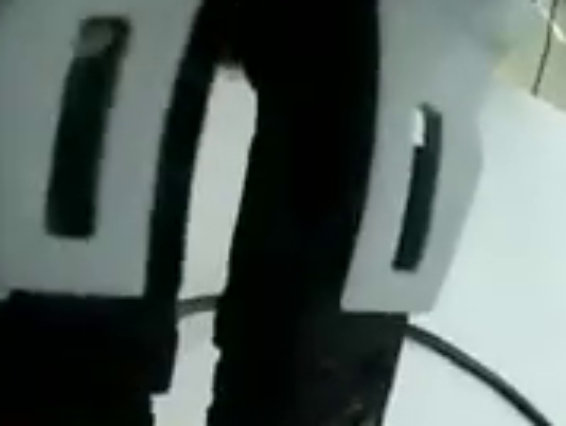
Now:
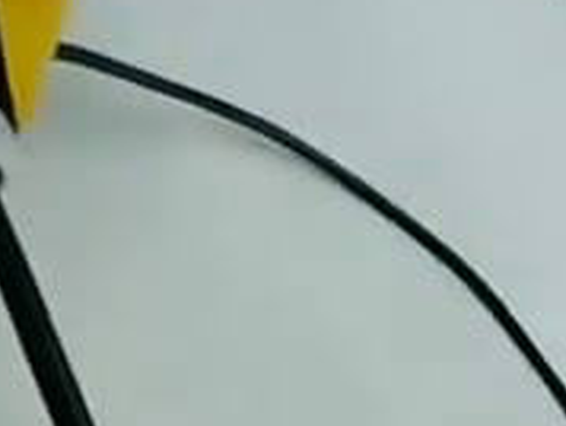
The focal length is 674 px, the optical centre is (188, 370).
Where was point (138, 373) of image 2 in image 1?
out of view
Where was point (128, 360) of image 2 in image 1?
out of view
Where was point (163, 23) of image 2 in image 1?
hidden
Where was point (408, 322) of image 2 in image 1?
out of view
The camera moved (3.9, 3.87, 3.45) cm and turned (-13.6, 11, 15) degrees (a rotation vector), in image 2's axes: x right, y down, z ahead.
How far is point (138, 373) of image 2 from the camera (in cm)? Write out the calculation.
In image 1: out of view, so can't triangulate
Depth ≈ 21.7 cm
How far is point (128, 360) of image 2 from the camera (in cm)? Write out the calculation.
In image 1: out of view, so can't triangulate
Depth ≈ 21.8 cm
